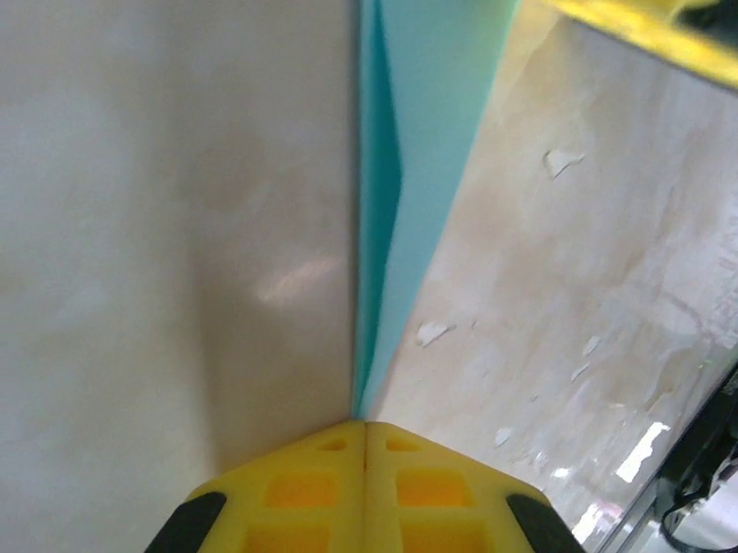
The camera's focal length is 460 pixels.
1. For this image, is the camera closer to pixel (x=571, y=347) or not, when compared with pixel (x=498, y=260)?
No.
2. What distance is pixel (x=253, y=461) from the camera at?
Looks like 7.9 centimetres.
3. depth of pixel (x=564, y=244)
12.1 centimetres from the camera.
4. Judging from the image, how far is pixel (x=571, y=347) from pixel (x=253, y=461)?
They're about 10.7 centimetres apart.
